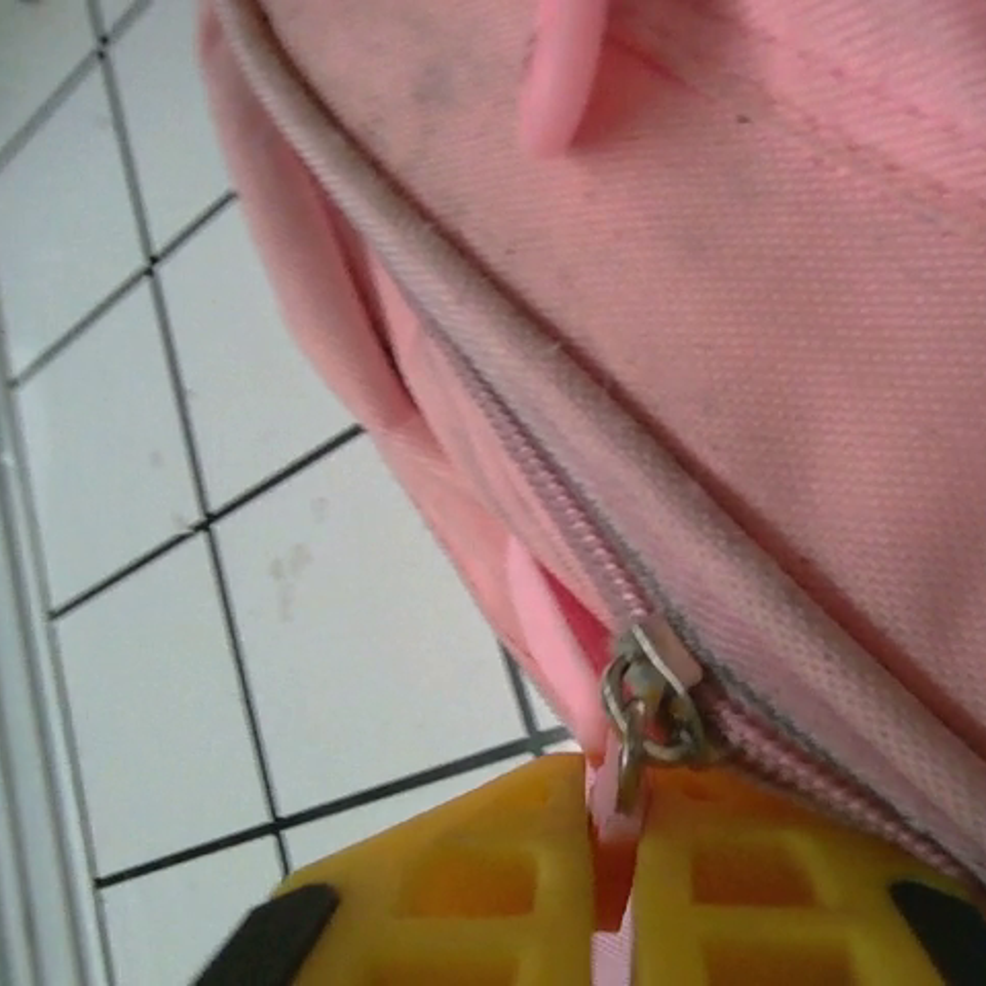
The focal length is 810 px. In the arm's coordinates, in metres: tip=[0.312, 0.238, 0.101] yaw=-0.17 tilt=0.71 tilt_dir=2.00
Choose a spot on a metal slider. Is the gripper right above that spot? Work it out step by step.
Metal slider: at (652, 697)
Where the gripper would land: (792, 698)
Offset right in the image: about 0.013 m, after correcting for the viewing angle (in raw pixels, the point is left of the landing spot)
Offset up in the image: about 0.014 m
Image right, in the arm's axes = (cos(yaw), sin(yaw)) = (cos(-0.17), sin(-0.17)) = (0.986, -0.169)
Image up, in the arm's axes = (-sin(yaw), cos(yaw)) = (0.169, 0.986)
Move = offset right * image right + offset up * image up = 0.013 * (0.986, -0.169) + 0.014 * (0.169, 0.986) = (0.015, 0.012) m
New position = tip + move = (0.312, 0.238) + (0.015, 0.012) = (0.327, 0.250) m
Length of the move = sqrt(0.015^2 + 0.012^2) = 0.019 m
Lined up (within 0.02 m)? 0.019 < 0.02, so yes
